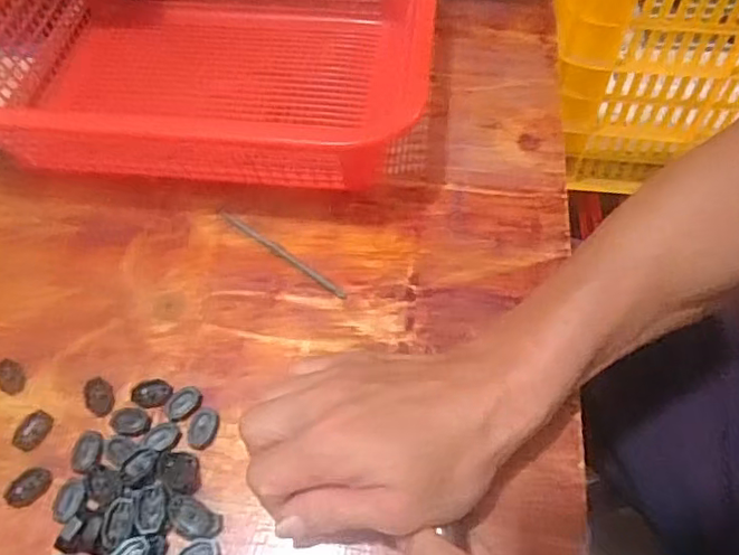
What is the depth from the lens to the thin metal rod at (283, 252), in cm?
42.3
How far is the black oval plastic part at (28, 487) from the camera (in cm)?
34.1
